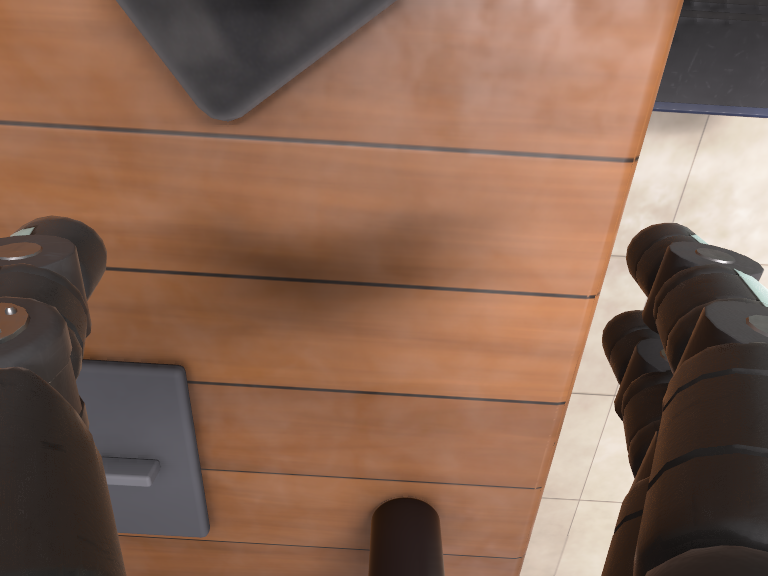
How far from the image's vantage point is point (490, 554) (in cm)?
49.1

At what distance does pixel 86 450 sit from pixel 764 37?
1.09m

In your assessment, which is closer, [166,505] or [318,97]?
[318,97]

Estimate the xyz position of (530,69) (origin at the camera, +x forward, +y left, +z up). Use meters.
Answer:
(0.292, -0.088, 0.131)

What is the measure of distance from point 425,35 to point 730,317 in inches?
9.91

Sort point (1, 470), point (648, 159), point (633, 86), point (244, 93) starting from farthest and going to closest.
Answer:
point (648, 159) → point (633, 86) → point (244, 93) → point (1, 470)

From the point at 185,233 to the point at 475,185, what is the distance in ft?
0.67

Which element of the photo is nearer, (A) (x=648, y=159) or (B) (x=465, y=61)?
(B) (x=465, y=61)

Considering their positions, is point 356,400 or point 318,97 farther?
point 356,400

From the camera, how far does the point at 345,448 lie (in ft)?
1.42

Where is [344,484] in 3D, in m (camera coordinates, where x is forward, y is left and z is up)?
(0.452, 0.037, -0.183)

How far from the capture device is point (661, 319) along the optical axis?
11.3 cm

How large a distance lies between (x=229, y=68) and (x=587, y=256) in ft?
0.85

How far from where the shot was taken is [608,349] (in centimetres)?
15.8

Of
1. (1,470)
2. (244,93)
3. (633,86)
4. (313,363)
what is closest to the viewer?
(1,470)

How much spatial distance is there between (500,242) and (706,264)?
227mm

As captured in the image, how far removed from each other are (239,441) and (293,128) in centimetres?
27.6

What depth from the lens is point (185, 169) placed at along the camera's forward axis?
1.062 ft

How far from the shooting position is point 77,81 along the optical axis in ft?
0.99

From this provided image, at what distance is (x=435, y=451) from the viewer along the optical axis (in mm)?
431

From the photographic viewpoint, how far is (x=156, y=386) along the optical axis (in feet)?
1.27

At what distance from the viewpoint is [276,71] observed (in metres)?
0.27

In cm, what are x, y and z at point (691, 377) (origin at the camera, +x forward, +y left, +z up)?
(7.9, -5.0, -1.5)
